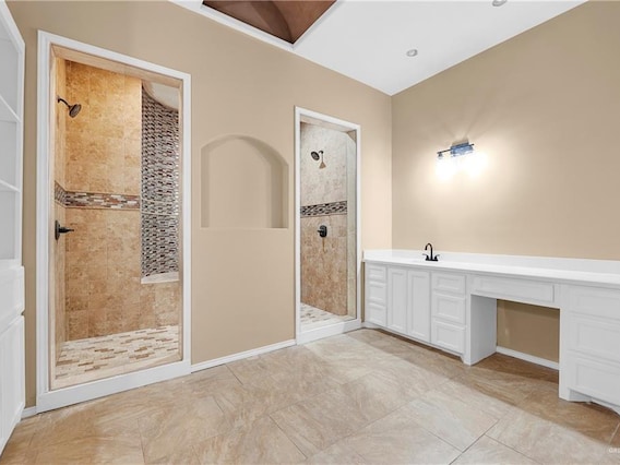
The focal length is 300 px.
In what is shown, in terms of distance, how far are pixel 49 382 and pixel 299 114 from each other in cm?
293

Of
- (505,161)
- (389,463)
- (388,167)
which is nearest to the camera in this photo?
(389,463)

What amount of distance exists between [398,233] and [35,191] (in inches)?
134

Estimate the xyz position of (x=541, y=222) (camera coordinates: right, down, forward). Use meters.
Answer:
(2.01, -0.09, 2.52)

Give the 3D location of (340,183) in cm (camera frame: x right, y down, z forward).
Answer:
(41, -65, 402)

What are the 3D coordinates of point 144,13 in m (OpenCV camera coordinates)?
(-1.25, -1.66, 2.33)

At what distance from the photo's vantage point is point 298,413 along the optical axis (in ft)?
6.26

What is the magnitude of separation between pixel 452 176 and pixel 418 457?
8.64 feet

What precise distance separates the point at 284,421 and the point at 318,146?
11.9 ft

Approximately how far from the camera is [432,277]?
279 centimetres

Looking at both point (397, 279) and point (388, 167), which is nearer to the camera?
point (397, 279)

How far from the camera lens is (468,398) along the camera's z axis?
6.60 ft

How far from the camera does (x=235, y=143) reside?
2.84m

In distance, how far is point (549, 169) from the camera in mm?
2474

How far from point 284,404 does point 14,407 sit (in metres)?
1.47

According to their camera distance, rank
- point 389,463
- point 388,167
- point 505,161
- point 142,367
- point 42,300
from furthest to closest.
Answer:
point 388,167
point 505,161
point 142,367
point 42,300
point 389,463

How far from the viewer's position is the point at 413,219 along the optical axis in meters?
3.61

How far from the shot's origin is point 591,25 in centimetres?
224

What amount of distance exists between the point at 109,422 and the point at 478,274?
278 centimetres

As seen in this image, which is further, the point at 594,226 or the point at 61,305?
the point at 61,305

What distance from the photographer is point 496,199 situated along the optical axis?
2.83m

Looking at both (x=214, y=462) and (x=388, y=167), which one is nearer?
(x=214, y=462)

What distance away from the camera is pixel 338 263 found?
13.2 ft
